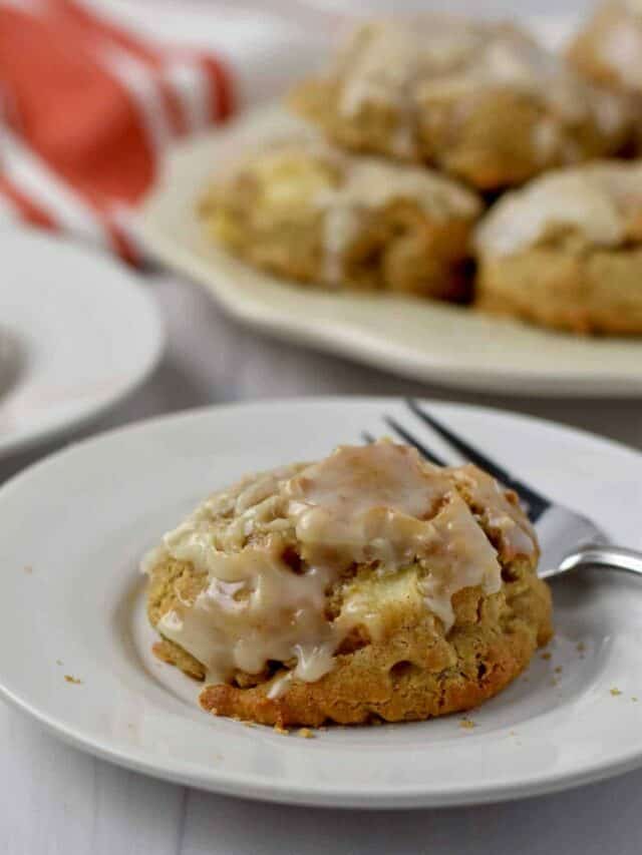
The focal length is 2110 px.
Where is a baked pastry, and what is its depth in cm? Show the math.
Position in the image: (351, 591)
Endpoints: (149, 606), (544, 582)
Size in pixels = √((544 − 149)² + (606 − 582)²) = 396 px
Actual size ≈ 8.4 cm
Depth = focal length × actual size / size in pixels = 2110 × 8.4 / 396 = 44.8 cm
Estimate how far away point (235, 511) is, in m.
0.466
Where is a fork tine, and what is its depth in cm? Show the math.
Position in the image: (486, 463)
Endpoints: (406, 402), (546, 509)
Size in pixels = √((546 − 406)² + (509 − 402)²) = 176 px
Actual size ≈ 4.5 cm
Depth = focal length × actual size / size in pixels = 2110 × 4.5 / 176 = 53.9 cm
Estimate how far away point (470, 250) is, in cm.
70.2
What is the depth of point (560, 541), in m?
0.506
